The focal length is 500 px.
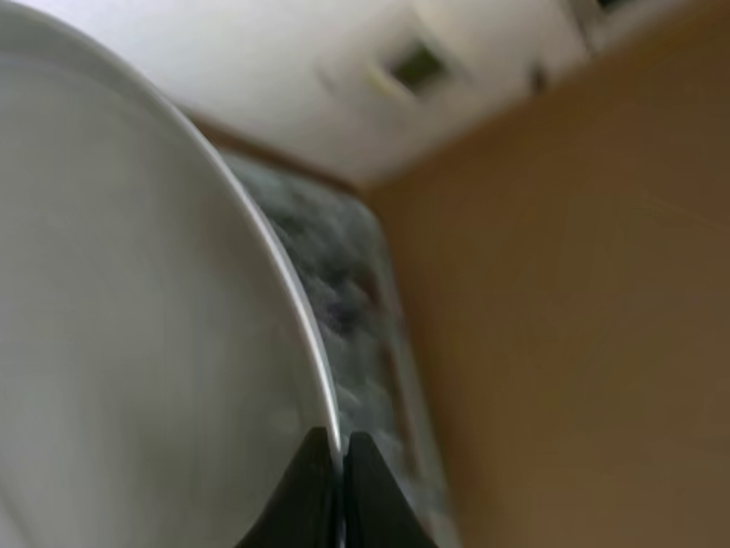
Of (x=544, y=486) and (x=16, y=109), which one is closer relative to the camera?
(x=16, y=109)

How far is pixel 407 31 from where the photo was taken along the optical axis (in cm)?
52.9

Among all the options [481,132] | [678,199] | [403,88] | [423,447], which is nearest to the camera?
[678,199]

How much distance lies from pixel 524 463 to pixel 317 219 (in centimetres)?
34.7

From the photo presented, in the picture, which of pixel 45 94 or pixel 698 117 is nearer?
pixel 45 94

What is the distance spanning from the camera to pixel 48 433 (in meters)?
0.110

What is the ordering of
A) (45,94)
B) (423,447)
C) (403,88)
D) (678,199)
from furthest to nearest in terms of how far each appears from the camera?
1. (403,88)
2. (423,447)
3. (678,199)
4. (45,94)

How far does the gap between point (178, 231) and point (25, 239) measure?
3.7 cm

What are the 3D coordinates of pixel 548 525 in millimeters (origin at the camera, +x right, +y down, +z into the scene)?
(191, 263, 527)

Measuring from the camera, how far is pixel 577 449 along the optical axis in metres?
0.516

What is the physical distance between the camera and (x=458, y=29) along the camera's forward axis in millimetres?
543

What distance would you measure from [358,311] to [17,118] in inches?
19.34

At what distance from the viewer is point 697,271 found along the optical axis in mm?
485

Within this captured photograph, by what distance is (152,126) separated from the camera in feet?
0.318

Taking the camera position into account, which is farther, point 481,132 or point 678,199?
point 481,132

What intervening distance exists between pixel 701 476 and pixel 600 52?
46.4 centimetres

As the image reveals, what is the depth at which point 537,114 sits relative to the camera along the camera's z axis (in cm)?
61.3

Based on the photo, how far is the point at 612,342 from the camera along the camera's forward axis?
51.0 cm

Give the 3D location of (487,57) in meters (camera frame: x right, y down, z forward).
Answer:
(0.143, -0.255, 0.590)

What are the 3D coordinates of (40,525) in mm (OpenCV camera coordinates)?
(-76, 59, 112)

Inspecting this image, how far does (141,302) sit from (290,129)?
57.6cm

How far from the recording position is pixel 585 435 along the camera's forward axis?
51.4cm

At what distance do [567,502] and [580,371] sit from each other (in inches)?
5.35
